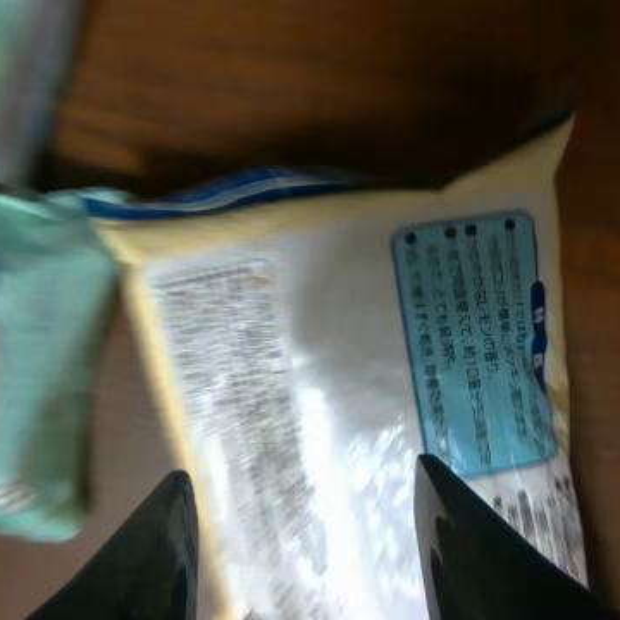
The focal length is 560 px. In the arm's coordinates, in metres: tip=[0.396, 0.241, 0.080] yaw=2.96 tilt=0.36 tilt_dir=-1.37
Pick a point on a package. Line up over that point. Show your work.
Package: pixel (348, 312)
Where the gripper would land: (313, 432)
Offset right in the picture ≈ 0.008 m
Offset up in the picture ≈ 0.030 m
Picture right, in the arm's axes = (cos(yaw), sin(yaw)) = (cos(2.96), sin(2.96)) = (-0.984, 0.181)
Picture up, in the arm's axes = (-sin(yaw), cos(yaw)) = (-0.181, -0.984)
Move = offset right * picture right + offset up * picture up = 0.008 * (-0.984, 0.181) + 0.030 * (-0.181, -0.984) = (-0.013, -0.028) m
New position = tip + move = (0.396, 0.241) + (-0.013, -0.028) = (0.383, 0.213) m
Length of the move = sqrt((-0.013)^2 + (-0.028)^2) = 0.031 m
Lined up before the move (within 0.02 m)? 0.031 >= 0.02, so no
